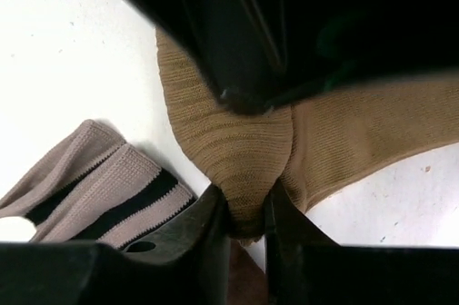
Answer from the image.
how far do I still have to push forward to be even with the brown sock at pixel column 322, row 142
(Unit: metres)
0.010 metres

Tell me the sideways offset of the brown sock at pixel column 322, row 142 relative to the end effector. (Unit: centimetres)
3.0 centimetres right

